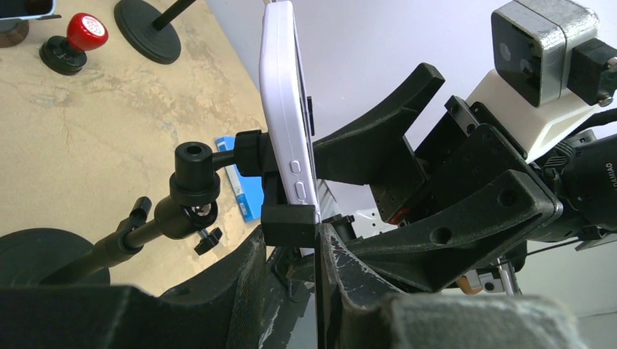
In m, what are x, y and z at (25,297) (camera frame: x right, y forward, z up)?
(-0.031, 0.033, -0.013)

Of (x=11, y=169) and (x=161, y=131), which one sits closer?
(x=11, y=169)

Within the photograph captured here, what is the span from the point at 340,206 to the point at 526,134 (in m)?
0.782

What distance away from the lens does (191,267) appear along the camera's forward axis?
427mm

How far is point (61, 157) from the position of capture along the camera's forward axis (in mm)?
338

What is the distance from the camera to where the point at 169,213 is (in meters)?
0.181

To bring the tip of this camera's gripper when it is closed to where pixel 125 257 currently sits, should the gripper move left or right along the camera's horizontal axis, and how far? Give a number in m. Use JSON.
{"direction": "left", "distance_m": 0.124}

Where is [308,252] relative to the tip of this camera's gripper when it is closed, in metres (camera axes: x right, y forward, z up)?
(0.006, 0.013, -0.014)

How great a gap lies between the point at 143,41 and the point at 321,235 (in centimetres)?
51.2

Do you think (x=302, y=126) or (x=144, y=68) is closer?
(x=302, y=126)

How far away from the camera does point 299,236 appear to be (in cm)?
13.7

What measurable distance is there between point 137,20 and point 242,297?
564 mm

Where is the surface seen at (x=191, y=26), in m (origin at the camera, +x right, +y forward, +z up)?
(-0.253, 0.646, 0.314)

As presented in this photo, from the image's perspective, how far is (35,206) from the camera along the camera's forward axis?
0.988ft

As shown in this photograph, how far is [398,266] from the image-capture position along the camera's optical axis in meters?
0.169

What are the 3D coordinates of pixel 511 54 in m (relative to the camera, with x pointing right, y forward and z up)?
(0.097, 0.152, 0.060)

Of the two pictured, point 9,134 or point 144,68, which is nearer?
point 9,134

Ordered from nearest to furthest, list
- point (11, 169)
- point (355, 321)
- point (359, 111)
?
1. point (355, 321)
2. point (11, 169)
3. point (359, 111)

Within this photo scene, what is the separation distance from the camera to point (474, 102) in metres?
0.190

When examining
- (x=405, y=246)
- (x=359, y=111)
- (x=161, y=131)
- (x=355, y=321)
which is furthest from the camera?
(x=359, y=111)

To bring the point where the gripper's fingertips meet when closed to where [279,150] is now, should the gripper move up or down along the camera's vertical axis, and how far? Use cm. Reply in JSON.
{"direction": "up", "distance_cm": 3.5}

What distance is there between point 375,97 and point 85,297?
78.7cm

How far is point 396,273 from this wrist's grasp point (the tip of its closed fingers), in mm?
62

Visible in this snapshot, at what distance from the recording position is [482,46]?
666 millimetres

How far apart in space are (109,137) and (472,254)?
1.394 feet

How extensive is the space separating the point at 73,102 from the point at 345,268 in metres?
0.425

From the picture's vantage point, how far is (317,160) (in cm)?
21.8
